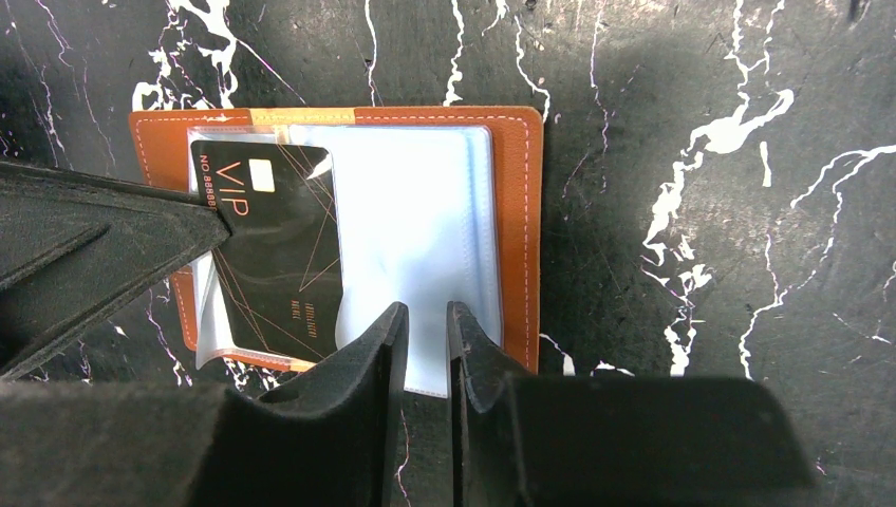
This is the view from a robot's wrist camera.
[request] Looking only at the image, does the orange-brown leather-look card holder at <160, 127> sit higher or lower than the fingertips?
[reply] higher
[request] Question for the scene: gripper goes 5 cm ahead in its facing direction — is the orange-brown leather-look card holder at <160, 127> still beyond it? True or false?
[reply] true
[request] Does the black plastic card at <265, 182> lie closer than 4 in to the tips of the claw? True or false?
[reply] true
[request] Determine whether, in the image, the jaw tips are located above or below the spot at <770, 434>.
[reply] above
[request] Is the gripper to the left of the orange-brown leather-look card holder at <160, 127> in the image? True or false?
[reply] false
